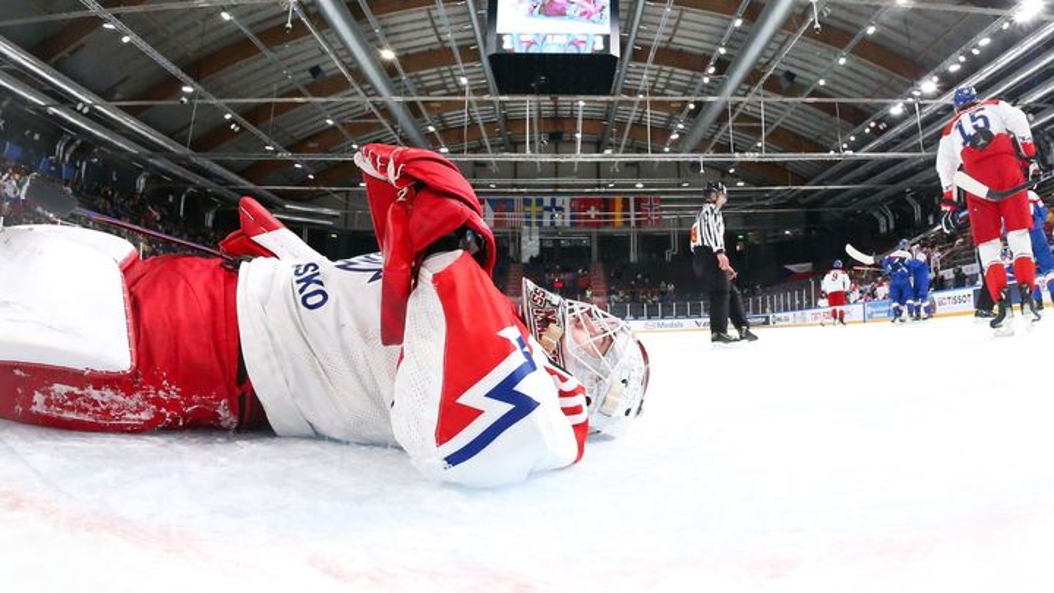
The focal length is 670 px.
Q1. Which is at less depth: the red goalie glove or the hockey stick near (x=69, y=205)?
A1. red goalie glove

Q2. the red goalie glove broader than 1 foot
True or false?
A2. False

Q3. If you stretched a string from the goalie jersey near (x=416, y=377) straight to the hockey stick near (x=69, y=205), how long would it be (feet)? Just the number.
A3. 3.7

